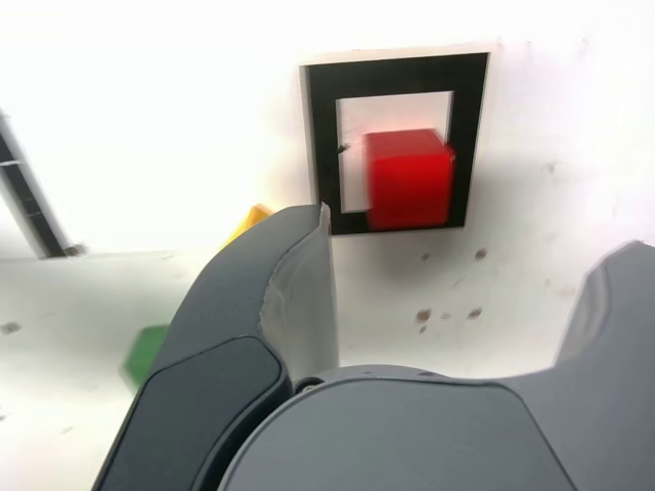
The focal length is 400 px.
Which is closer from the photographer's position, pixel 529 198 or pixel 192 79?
pixel 192 79

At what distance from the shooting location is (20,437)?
1.268ft

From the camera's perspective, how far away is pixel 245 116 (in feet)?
0.730

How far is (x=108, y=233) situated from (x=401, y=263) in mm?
198

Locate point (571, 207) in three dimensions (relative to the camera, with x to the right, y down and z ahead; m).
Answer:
(0.160, -0.025, 0.257)

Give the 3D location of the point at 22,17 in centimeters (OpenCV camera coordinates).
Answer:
(-14.9, -11.2, 19.5)

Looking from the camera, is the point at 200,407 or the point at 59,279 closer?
the point at 200,407

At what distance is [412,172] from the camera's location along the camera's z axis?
198 millimetres

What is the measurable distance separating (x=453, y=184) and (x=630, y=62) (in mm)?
108

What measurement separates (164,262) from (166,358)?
21.7 centimetres

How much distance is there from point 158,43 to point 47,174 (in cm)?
10.9

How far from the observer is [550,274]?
0.940ft

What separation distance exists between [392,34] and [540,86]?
8.7 cm

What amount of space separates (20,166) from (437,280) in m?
0.278

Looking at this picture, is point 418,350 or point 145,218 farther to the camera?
point 418,350

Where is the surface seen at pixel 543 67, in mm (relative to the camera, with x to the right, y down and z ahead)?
(117, -96, 211)

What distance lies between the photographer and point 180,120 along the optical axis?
0.223m

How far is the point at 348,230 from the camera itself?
264mm

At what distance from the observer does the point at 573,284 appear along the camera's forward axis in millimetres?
292

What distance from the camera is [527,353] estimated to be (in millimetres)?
331

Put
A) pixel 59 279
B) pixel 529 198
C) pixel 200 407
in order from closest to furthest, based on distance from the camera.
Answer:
pixel 200 407
pixel 529 198
pixel 59 279

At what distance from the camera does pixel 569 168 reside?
24.3 centimetres

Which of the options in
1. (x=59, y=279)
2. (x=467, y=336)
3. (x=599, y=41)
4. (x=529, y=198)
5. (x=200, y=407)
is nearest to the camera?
(x=200, y=407)
